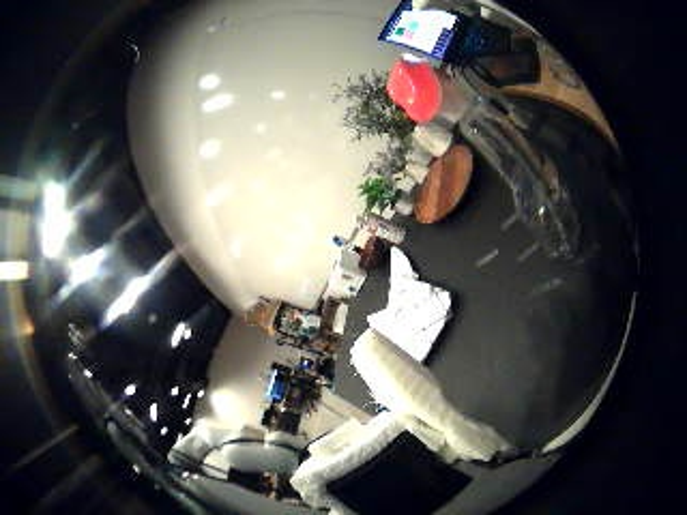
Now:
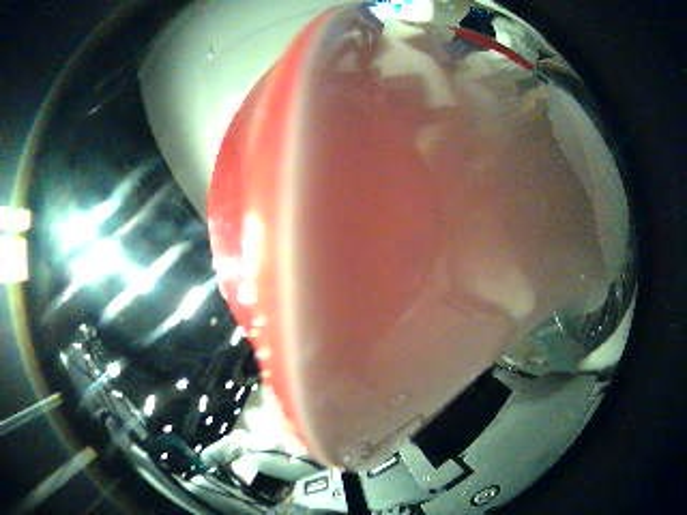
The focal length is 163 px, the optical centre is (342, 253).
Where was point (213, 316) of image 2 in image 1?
[153, 313]
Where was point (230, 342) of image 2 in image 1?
[171, 342]
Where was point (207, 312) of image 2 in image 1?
[146, 307]
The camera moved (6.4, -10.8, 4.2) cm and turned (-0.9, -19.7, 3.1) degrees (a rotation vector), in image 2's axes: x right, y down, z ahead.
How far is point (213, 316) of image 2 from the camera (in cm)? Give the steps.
Same point in image 1: (153, 313)
Lens distortion: too large to triangulate
Depth by eye ≈ 305.1 cm
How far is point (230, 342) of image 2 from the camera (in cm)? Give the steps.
Same point in image 1: (171, 342)
Lens distortion: too large to triangulate
Depth by eye ≈ 346.5 cm
